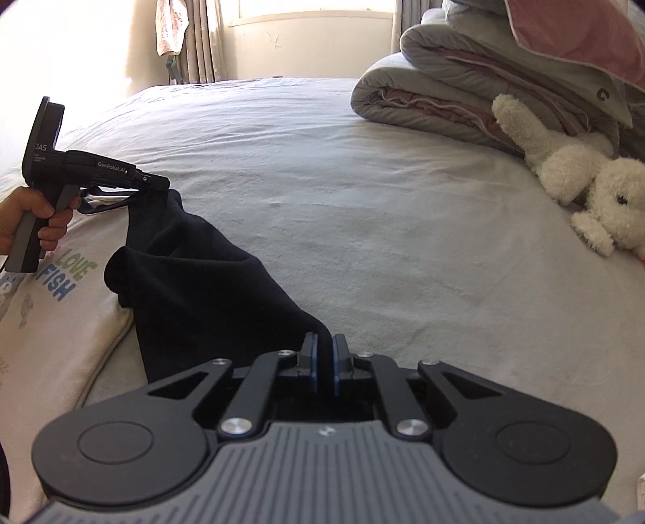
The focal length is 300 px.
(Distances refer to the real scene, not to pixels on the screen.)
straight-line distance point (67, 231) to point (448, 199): 46.8cm
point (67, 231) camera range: 27.7cm
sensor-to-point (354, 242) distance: 26.0cm
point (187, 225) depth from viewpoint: 25.0cm
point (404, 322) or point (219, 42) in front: point (404, 322)
